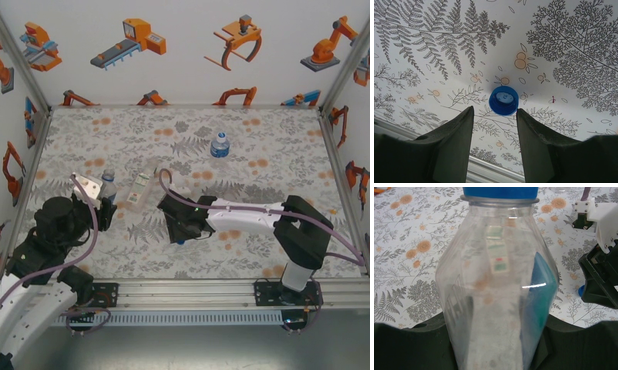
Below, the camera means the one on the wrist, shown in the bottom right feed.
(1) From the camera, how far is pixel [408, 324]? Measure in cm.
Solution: 35.5 cm
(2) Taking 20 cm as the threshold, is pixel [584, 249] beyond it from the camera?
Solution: yes
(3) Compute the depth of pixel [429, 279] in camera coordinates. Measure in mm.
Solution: 388 mm
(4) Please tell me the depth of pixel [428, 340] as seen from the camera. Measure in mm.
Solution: 53 mm
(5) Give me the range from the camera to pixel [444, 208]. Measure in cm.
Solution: 46.1 cm
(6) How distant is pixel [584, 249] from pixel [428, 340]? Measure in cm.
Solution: 42.4 cm
